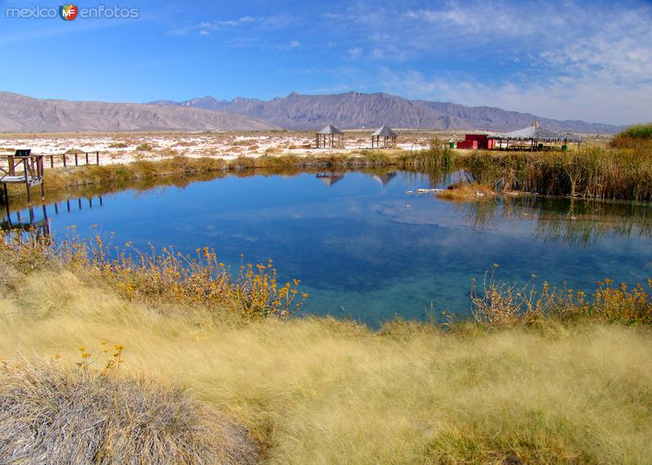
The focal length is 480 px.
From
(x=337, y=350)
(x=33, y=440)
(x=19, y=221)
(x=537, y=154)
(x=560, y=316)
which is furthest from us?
(x=537, y=154)

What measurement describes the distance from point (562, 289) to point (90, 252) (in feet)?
31.1

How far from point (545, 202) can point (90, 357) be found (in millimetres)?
17841

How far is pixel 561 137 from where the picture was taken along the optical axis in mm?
31719

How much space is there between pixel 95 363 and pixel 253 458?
5.29 ft

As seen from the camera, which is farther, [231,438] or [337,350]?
[337,350]

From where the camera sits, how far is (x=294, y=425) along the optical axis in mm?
3393

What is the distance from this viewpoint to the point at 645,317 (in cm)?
589

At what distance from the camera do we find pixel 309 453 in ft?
10.1

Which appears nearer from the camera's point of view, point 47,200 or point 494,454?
point 494,454

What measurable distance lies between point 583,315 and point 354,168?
26.2 metres

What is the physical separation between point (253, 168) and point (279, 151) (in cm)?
871

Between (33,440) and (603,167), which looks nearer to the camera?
(33,440)

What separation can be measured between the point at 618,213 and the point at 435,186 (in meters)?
8.66

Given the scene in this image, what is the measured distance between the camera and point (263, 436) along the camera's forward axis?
3490 mm

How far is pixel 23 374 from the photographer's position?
3.05 meters

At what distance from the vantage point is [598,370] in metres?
4.17

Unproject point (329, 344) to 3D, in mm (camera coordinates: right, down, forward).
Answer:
(39, 1182, 5074)

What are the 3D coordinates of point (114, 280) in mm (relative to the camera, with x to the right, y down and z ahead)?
(-3085, 701, 6992)

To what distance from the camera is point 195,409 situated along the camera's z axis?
3.25 metres

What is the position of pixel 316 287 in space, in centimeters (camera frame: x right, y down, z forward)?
(-17, 101, 884)

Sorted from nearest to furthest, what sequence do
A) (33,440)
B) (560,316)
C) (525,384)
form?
1. (33,440)
2. (525,384)
3. (560,316)

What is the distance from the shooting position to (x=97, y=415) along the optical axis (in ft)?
9.57
